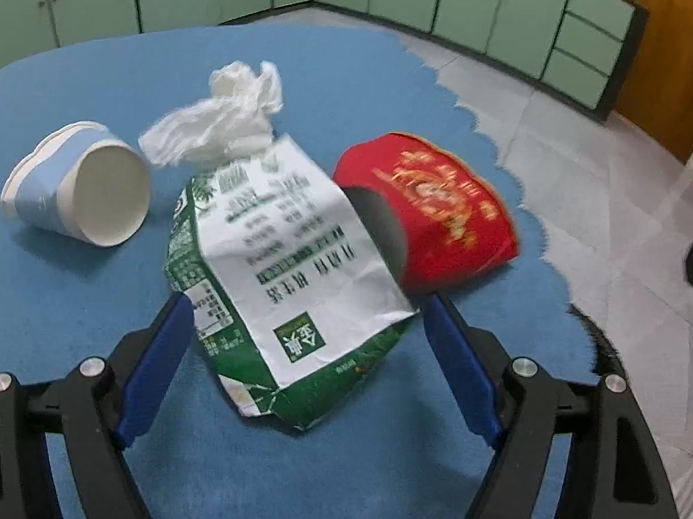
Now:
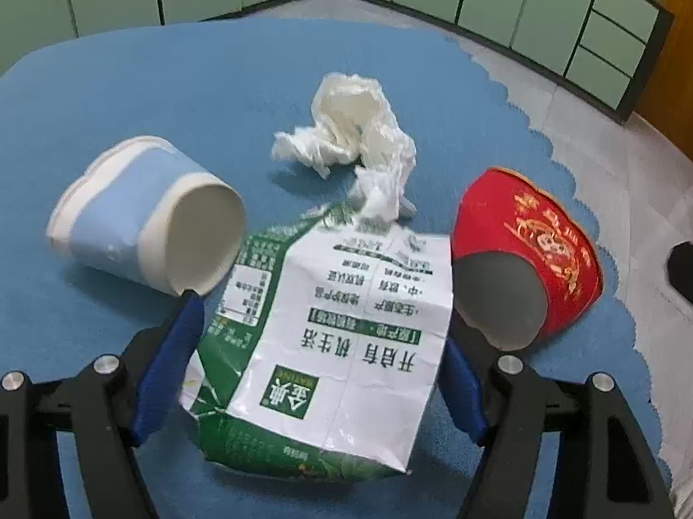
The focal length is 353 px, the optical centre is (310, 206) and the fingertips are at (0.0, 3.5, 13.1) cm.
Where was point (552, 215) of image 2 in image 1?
[448, 169]
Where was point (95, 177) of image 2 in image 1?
[39, 153]
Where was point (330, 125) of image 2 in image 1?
[222, 100]
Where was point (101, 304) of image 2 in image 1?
[37, 257]
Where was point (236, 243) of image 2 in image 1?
[144, 202]
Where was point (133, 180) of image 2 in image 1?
[66, 152]
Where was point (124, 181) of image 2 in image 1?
[59, 154]
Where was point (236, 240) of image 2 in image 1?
[143, 199]
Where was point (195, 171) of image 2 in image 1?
[106, 139]
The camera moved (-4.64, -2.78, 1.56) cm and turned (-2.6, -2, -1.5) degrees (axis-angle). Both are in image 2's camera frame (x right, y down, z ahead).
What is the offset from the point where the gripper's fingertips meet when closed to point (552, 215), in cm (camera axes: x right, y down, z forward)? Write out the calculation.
In image 1: (448, 169)
Lens distortion: too large to triangulate
Estimated depth ≈ 14.3 cm
Right of the camera ≈ 11.8 cm
Down from the camera ≈ 0.4 cm
Offset = (right, down, depth) − fingertips = (11.8, 0.4, 14.3) − (0.0, 3.5, 13.1) = (11.8, -3.1, 1.2) cm
Would the fingertips close on that exact spot? no
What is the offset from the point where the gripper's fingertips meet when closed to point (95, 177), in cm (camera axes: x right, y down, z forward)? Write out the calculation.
In image 1: (39, 153)
Lens distortion: too large to triangulate
Estimated depth ≈ 14.3 cm
Right of the camera ≈ -10.1 cm
Down from the camera ≈ -1.4 cm
Offset = (right, down, depth) − fingertips = (-10.1, -1.4, 14.3) − (0.0, 3.5, 13.1) = (-10.1, -4.9, 1.2) cm
Would the fingertips close on that exact spot? no
